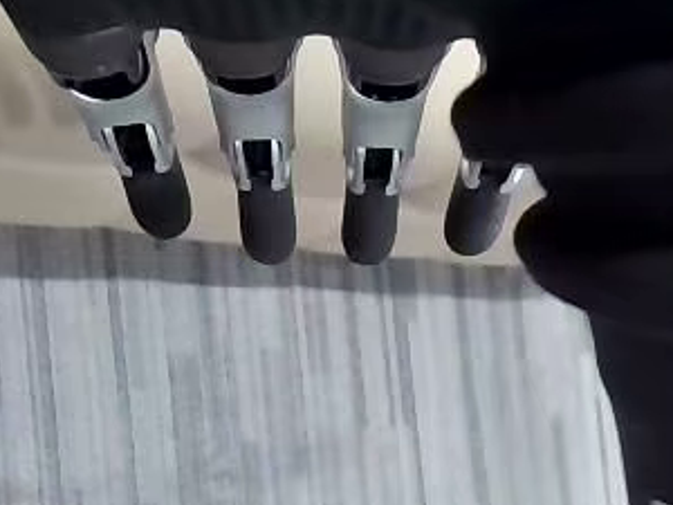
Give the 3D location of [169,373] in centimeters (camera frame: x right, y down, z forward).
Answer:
(-16.1, 11.9, 66.4)

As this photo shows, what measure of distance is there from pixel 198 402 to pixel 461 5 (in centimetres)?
64.7

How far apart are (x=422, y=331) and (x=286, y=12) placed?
797mm

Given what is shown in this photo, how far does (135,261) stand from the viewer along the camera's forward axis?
67.5 centimetres

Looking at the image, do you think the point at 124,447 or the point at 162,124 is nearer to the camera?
the point at 162,124

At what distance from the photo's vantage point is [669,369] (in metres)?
0.059

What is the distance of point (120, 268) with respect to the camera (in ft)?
2.180

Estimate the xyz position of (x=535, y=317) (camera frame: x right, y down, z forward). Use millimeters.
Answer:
(306, 100, 1017)

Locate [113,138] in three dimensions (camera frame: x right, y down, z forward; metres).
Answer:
(-0.043, -0.022, 0.142)

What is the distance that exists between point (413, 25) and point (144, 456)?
0.615 m

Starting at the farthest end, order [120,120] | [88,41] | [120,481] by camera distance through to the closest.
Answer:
1. [120,481]
2. [120,120]
3. [88,41]

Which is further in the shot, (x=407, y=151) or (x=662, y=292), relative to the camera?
(x=407, y=151)

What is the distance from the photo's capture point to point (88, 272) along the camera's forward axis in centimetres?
64.7

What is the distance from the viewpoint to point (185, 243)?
70.8 centimetres

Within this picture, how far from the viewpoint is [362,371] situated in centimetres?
79.4

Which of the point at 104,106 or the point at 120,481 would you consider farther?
the point at 120,481

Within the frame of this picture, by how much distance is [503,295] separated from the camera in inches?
38.64

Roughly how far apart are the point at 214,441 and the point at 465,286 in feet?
1.390

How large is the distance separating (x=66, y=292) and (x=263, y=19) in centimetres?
59.3

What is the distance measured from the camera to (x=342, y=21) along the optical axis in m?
0.087

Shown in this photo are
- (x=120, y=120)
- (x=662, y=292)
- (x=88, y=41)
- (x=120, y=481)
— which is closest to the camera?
(x=662, y=292)

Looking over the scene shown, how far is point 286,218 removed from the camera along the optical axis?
178 mm

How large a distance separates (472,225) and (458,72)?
0.846 feet
